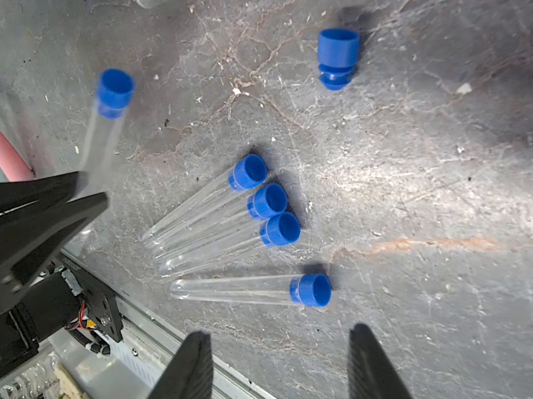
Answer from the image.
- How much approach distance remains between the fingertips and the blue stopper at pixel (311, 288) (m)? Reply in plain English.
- The blue stopper at pixel (311, 288) is 0.079 m ahead.
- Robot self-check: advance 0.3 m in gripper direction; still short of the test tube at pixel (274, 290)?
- No.
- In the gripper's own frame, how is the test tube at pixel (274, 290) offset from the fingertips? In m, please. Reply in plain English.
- Measured from the fingertips in the end effector's frame, the test tube at pixel (274, 290) lies 0.002 m left, 0.089 m down and 0.109 m forward.
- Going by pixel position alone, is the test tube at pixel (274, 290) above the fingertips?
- Yes.
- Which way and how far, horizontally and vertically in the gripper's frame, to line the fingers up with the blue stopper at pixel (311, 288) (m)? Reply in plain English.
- In the gripper frame, pointing the fingers straight at the blue stopper at pixel (311, 288) calls for a shift of 0.017 m right and 0.056 m down.
